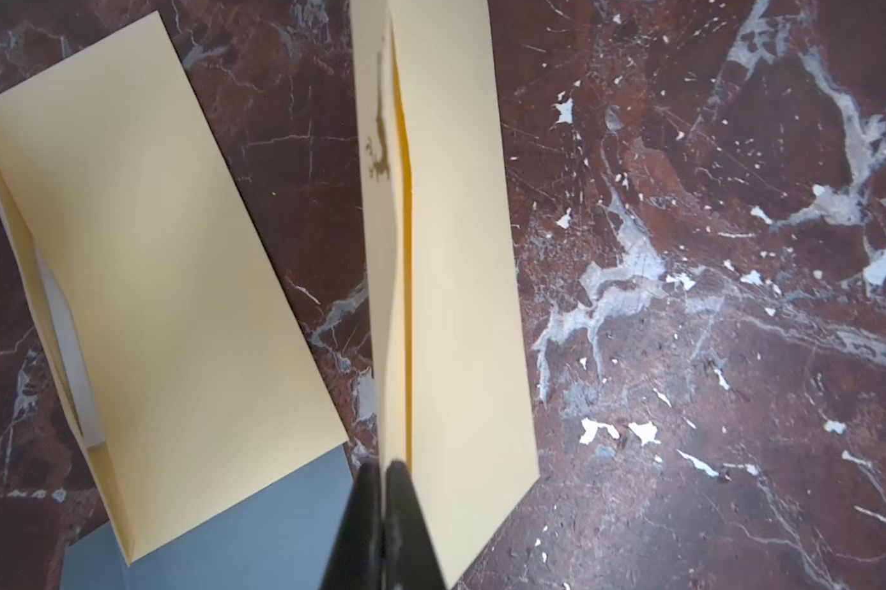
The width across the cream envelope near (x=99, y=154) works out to 4.3 inches.
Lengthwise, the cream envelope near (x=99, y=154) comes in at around 8.7 inches.
